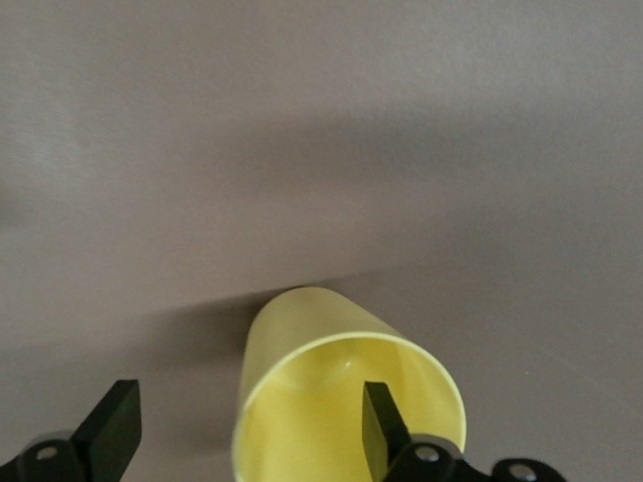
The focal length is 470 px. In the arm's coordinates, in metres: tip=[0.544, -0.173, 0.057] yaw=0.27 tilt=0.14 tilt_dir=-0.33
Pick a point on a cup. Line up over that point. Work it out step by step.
Cup: at (312, 442)
Spot straight below the gripper: (250, 417)
Error right in the image: about 0.026 m
Error up in the image: about -0.028 m
Image right, in the arm's axes = (cos(yaw), sin(yaw)) = (cos(0.27), sin(0.27)) = (0.964, 0.267)
Image up, in the arm's axes = (-sin(yaw), cos(yaw)) = (-0.267, 0.964)
Move = error right * image right + error up * image up = 0.026 * (0.964, 0.267) + (-0.028) * (-0.267, 0.964) = (0.033, -0.020) m
Target = tip + move = (0.544, -0.173) + (0.033, -0.020) = (0.577, -0.193) m
Distance to move = sqrt(0.033^2 + (-0.020)^2) = 0.039 m
Already lined up (within 0.02 m)? 0.039 >= 0.02, so no
